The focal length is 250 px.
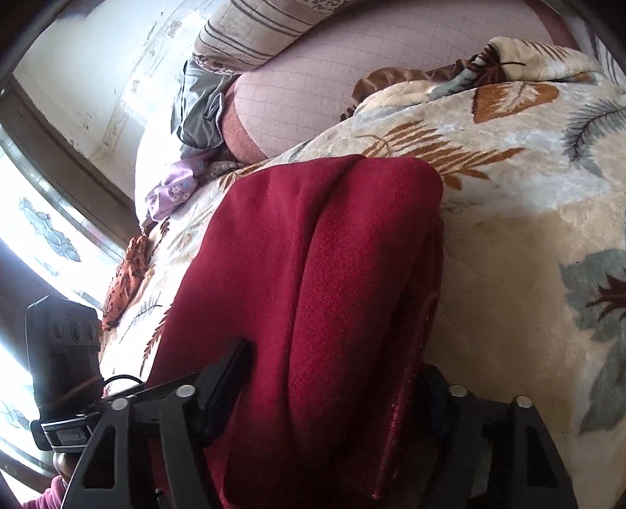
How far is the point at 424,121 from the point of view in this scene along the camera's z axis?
0.22 metres

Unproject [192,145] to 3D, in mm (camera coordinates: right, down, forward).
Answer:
(-281, -262, 490)

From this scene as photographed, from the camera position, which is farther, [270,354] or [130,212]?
[130,212]

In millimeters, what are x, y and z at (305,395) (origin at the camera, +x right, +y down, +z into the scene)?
(-3, 49, 76)

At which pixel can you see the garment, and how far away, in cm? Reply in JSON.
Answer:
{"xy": [315, 254], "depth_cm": 10.0}

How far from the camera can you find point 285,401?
0.265 feet

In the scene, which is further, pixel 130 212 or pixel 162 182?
pixel 130 212

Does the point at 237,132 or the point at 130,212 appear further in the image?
the point at 130,212

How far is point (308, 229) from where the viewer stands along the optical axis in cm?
10.9

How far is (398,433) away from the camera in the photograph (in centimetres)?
6.8

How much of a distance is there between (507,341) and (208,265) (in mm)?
184

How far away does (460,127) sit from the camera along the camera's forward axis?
18.6 centimetres

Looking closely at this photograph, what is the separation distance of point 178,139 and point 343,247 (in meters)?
0.57

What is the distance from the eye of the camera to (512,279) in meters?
0.09

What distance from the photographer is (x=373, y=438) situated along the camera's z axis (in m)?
0.07

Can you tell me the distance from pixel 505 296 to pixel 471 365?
3.8cm

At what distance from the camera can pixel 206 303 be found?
146mm

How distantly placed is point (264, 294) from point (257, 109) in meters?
0.42
